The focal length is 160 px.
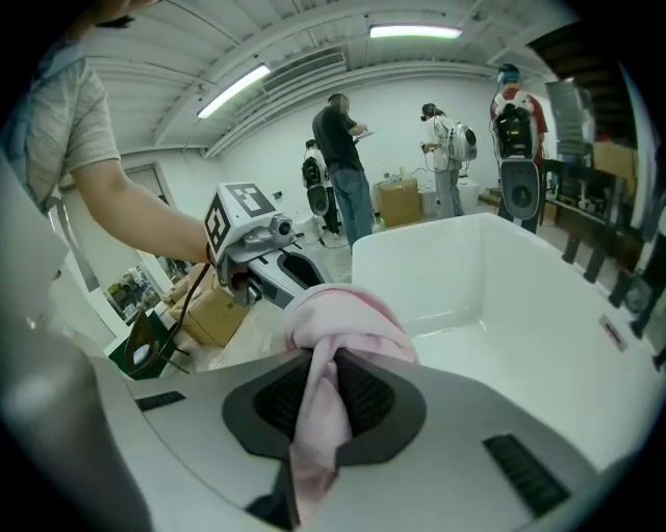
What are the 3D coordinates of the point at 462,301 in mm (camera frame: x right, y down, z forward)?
(663, 158, 632)

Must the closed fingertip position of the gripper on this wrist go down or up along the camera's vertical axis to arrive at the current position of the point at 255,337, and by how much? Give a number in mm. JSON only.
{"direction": "down", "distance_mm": 524}

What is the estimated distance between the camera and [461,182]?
2.020m

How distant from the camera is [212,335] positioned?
111.9 cm

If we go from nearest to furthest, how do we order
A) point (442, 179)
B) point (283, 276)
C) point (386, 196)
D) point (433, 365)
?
point (283, 276)
point (433, 365)
point (442, 179)
point (386, 196)

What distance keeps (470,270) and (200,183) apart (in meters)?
4.119

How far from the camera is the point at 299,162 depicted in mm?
2773

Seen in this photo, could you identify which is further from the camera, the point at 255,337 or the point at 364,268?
the point at 255,337

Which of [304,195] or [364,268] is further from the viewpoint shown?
[304,195]

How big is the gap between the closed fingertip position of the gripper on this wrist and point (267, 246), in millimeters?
121

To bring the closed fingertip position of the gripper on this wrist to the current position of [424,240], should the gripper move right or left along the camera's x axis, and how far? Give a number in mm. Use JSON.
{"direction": "right", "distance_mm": 460}

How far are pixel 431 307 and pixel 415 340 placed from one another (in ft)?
0.599

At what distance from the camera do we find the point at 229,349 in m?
1.156

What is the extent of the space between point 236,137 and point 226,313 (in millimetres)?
3573

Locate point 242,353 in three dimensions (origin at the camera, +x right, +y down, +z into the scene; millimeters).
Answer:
(-695, 677, 1083)

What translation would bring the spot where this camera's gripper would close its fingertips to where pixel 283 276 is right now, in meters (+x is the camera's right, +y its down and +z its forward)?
(-0.040, -0.046, 0.051)

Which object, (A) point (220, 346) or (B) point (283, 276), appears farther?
(A) point (220, 346)

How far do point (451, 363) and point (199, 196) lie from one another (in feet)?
13.239

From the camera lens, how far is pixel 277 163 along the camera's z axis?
2.818 metres

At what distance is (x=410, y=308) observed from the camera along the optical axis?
2.344 feet

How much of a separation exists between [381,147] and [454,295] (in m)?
2.969

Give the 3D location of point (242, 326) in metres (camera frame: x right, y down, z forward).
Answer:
(-0.845, 0.557, 1.376)

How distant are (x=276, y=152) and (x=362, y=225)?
2.695 m

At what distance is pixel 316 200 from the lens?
2413 mm

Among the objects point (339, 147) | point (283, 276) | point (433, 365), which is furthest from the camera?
point (339, 147)

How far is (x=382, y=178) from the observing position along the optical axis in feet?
8.785

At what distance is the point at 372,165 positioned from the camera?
259.1 cm
